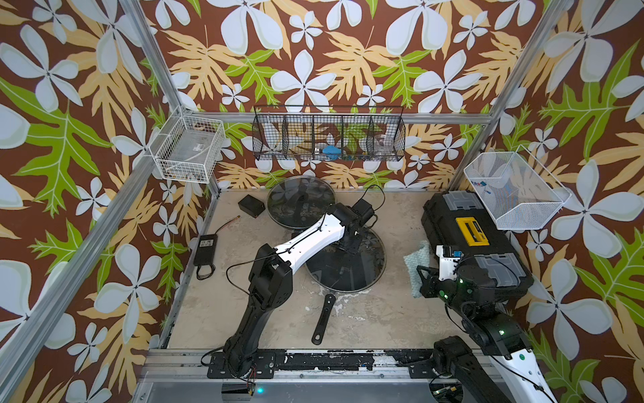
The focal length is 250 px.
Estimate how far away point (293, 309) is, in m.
0.867
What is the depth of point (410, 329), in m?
0.828
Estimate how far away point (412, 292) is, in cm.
70.4
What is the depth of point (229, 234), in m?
1.069
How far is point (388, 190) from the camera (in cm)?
125.9
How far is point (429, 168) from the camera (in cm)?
116.5
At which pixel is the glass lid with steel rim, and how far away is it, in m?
(341, 270), 0.942 m
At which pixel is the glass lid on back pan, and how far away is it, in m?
(294, 202), 0.954 m
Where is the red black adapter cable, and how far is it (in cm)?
(213, 271), 95.5 cm
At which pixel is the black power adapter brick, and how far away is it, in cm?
(205, 252), 98.9 cm
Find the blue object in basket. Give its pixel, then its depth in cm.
(332, 152), 95.9 cm
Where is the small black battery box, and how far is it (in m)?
(253, 207), 1.109 m
